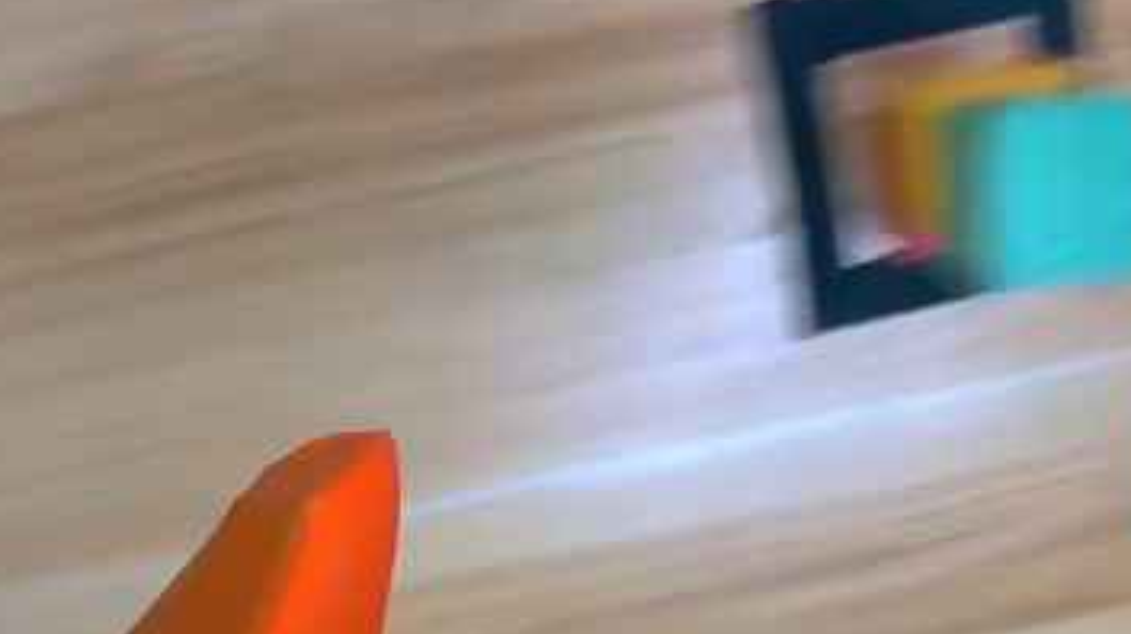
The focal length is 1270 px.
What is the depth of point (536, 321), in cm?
39.1
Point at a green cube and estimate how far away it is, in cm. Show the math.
Pixel: (1065, 177)
Edge pixels: (1060, 97), (1060, 286)
Size in the image = 286 − 97 = 189 px
Actual size ≈ 4.1 cm
Distance = focal length × actual size / size in the image = 1270 × 4.1 / 189 = 27.6 cm
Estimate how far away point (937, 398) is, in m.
0.41
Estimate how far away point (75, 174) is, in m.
0.37
